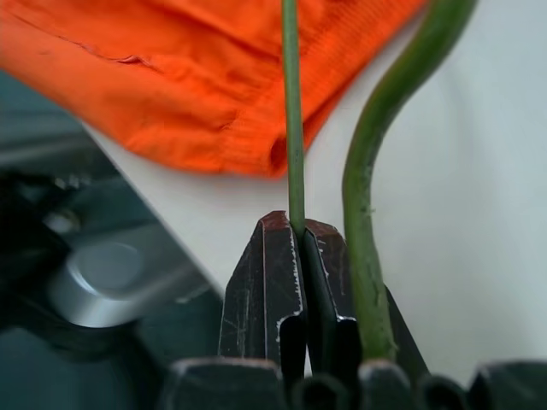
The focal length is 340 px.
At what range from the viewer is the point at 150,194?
0.664 feet

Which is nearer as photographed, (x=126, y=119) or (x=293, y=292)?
(x=293, y=292)

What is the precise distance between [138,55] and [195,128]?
6.2cm

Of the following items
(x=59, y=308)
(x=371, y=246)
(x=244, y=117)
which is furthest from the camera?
(x=59, y=308)

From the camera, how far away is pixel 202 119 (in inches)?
6.77

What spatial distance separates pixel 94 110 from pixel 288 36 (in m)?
0.149

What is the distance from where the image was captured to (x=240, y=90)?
17.4cm

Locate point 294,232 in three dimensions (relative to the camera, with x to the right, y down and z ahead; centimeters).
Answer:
(0.6, 0.7, 7.9)

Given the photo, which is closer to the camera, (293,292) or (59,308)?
(293,292)

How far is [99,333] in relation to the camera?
0.338 m

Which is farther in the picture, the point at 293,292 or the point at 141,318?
the point at 141,318

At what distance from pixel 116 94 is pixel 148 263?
9.58 inches

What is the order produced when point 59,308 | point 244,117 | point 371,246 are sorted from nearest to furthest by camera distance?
point 371,246
point 244,117
point 59,308

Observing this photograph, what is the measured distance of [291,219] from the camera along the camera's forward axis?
0.269ft

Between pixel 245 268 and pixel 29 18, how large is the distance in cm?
25.1

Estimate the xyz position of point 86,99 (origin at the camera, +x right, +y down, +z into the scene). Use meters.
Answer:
(-0.105, -0.060, 0.192)

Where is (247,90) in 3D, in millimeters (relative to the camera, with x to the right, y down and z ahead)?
(-11, -59, 174)

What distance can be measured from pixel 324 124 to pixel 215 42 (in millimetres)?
73

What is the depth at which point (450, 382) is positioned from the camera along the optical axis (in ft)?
0.170

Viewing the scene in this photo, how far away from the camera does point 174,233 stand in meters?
0.198

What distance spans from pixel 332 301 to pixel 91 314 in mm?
354

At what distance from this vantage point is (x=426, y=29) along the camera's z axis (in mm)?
54

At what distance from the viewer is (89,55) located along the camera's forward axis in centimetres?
20.0
